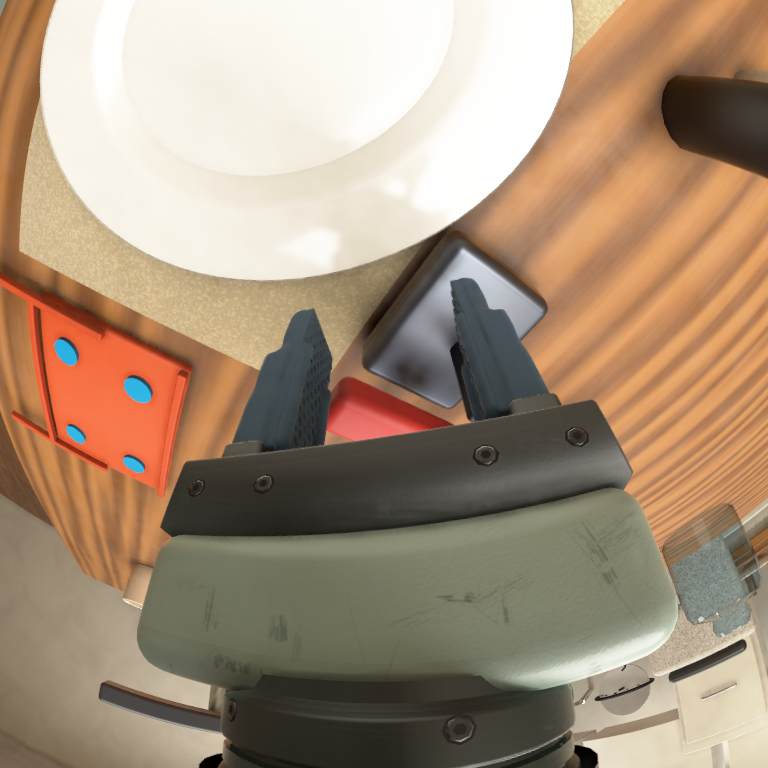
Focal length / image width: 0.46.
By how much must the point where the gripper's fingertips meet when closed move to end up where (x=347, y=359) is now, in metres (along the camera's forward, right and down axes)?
(0.100, -0.027, 0.010)

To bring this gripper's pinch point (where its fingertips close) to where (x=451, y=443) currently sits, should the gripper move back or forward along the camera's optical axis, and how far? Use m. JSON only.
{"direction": "back", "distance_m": 0.086}

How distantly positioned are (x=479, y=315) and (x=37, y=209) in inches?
12.23

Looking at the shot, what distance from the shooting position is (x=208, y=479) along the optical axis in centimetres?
7.1

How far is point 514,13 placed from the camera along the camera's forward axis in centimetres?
9.5

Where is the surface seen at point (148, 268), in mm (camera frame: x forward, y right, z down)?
(197, -160, -78)

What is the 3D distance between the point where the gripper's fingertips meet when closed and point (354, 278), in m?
0.073

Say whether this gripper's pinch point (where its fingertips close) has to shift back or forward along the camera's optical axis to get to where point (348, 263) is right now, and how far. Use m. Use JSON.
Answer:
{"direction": "forward", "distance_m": 0.033}

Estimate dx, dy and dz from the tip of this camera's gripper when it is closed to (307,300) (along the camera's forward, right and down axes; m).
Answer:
(0.069, -0.050, -0.026)

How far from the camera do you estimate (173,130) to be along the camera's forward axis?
138 mm

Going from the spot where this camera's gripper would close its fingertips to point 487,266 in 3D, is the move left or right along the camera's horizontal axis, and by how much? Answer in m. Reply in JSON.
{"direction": "right", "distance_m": 0.054}

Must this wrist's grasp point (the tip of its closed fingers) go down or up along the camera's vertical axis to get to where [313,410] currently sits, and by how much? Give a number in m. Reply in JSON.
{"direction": "down", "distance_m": 0.036}

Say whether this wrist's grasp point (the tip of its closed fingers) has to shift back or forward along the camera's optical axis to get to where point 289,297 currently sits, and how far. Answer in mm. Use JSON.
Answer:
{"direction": "forward", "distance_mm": 67}

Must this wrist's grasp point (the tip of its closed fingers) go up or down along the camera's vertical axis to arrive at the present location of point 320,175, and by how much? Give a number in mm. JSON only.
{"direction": "up", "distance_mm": 81}

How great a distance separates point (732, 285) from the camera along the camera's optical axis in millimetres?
198

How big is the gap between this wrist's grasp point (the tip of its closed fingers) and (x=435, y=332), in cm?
6.0

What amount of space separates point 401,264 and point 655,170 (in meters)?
0.184

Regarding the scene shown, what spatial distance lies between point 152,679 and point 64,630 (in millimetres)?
1116

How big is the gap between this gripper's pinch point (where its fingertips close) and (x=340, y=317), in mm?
85

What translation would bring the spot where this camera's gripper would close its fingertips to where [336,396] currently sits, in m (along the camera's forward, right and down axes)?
(0.010, -0.023, 0.033)
